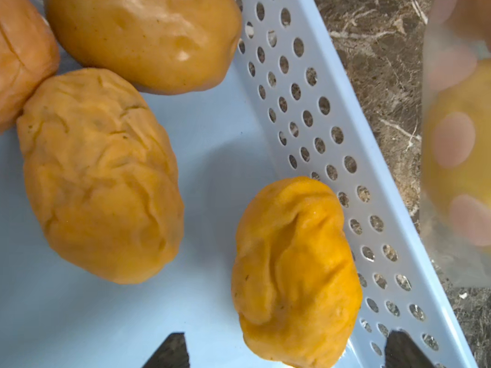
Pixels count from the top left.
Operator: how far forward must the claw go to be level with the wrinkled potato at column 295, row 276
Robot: I'd say 0.040 metres.
